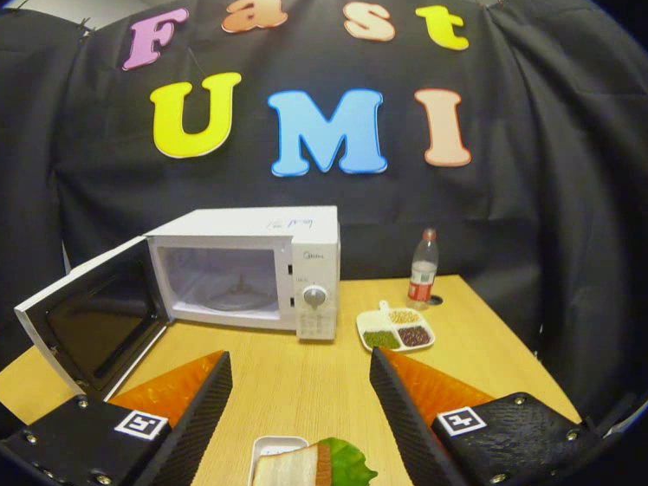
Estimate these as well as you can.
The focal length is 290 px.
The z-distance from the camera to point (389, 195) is 79.6 cm.
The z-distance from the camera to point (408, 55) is 67.9 cm.
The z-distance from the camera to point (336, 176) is 77.9 cm.
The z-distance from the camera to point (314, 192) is 78.9 cm.
